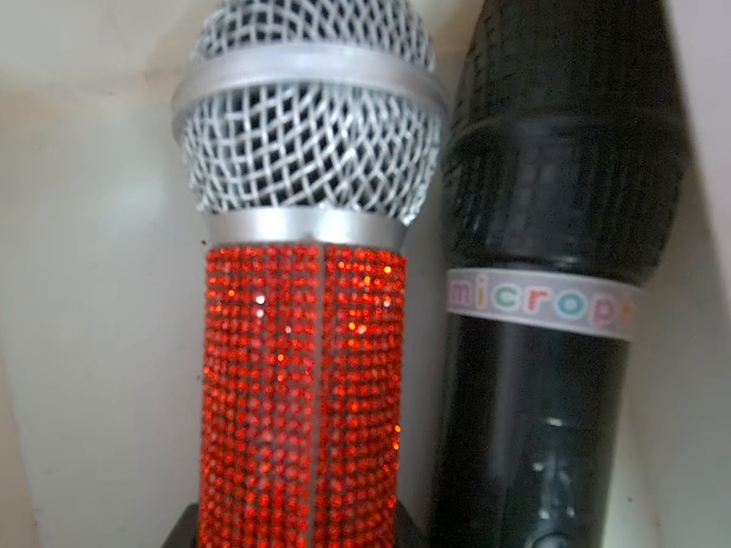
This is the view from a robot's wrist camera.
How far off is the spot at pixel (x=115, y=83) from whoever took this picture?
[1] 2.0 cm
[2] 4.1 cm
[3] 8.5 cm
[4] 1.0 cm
[3]
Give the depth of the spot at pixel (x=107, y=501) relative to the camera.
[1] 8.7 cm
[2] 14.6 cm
[1]
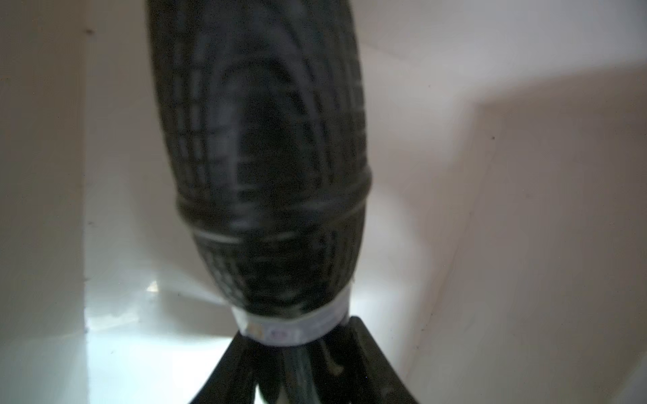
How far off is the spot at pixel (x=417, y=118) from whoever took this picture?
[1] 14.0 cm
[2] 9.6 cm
[2]
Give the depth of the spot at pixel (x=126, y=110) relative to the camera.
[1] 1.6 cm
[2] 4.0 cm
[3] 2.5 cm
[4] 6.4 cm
[4]
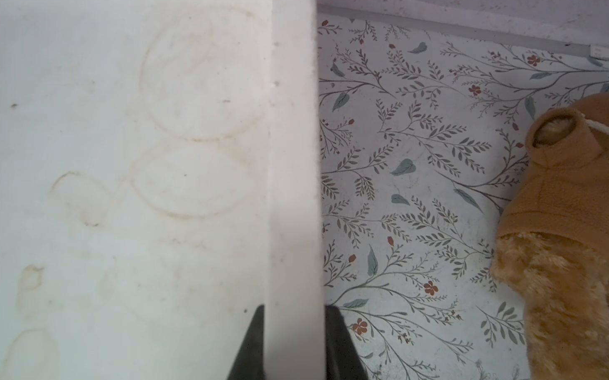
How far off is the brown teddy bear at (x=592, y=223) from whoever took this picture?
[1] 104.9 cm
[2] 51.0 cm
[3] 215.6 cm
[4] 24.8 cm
[4]
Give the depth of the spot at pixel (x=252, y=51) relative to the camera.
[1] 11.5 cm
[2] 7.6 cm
[1]
